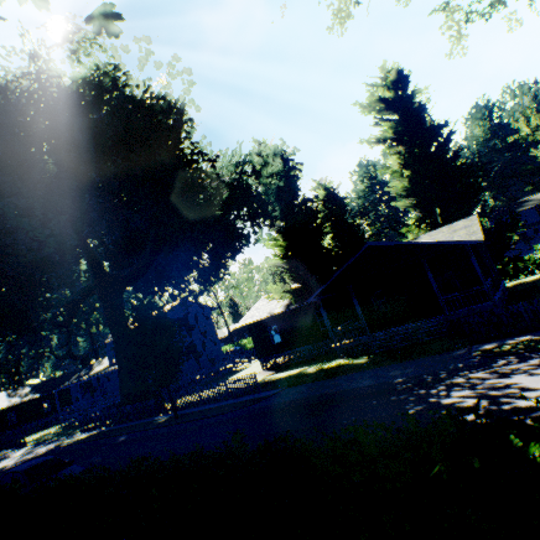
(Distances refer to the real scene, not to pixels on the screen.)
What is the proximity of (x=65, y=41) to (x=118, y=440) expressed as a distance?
1068 inches

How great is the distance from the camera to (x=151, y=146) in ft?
86.0

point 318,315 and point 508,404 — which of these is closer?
point 508,404

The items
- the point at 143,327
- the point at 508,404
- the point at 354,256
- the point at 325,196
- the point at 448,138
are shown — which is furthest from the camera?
the point at 325,196

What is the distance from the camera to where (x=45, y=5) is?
151 inches

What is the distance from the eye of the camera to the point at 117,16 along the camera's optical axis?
420 cm

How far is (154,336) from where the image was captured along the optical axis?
24681 mm

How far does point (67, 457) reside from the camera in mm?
24545

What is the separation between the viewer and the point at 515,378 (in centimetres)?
1281

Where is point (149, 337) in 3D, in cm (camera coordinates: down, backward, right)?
(425, -2503, -774)

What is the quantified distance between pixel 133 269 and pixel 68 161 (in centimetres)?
1029

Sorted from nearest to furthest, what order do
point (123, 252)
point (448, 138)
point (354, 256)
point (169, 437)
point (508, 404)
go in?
point (508, 404) < point (169, 437) < point (354, 256) < point (123, 252) < point (448, 138)

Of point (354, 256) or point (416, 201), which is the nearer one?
point (354, 256)

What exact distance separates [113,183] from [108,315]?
13.2 m

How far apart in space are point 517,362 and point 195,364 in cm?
3966

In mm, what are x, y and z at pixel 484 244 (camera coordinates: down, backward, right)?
(-2343, -36315, 18559)

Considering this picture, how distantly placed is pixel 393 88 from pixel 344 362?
1144 inches

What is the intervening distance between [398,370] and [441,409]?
21.7 feet

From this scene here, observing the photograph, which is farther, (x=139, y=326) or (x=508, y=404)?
(x=139, y=326)

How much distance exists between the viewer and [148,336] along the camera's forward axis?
24.6 m

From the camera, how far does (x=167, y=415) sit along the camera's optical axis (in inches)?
1099

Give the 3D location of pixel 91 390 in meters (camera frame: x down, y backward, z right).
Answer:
(16.14, -52.80, -24.16)

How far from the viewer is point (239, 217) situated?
34.7 metres
